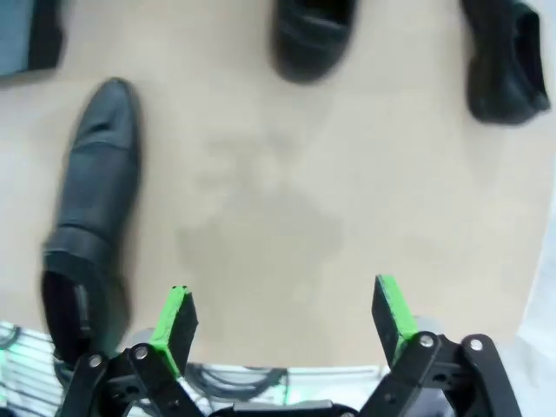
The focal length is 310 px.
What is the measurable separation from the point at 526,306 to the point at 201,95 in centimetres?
52.4

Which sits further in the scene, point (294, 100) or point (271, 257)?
point (271, 257)

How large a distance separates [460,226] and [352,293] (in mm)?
150

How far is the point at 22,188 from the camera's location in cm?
27.1

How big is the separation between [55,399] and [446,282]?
2.489 feet

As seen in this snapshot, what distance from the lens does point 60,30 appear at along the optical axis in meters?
0.236

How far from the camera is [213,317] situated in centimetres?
31.5

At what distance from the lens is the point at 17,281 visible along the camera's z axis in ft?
0.943

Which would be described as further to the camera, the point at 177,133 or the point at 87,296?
the point at 177,133

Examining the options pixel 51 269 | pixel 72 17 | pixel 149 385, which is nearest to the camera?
pixel 149 385

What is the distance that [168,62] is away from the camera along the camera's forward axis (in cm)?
26.9

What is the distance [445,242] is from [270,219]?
20.2 centimetres

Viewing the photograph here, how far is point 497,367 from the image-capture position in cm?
6.9

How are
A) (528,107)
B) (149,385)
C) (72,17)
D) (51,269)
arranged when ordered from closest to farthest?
1. (149,385)
2. (51,269)
3. (528,107)
4. (72,17)

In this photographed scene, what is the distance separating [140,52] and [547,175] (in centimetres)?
53.9

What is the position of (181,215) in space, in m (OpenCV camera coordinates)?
(-0.093, -0.002, 0.294)

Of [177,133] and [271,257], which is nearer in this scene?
[177,133]

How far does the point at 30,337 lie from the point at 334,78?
0.670m

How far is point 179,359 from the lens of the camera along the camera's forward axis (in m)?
0.104

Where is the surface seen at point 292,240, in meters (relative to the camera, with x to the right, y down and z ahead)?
(0.015, 0.022, 0.308)

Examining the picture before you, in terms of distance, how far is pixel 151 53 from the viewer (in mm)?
266

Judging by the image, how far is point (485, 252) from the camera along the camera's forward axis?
33.3 centimetres

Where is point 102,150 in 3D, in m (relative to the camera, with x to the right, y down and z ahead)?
(-0.149, -0.057, 0.236)
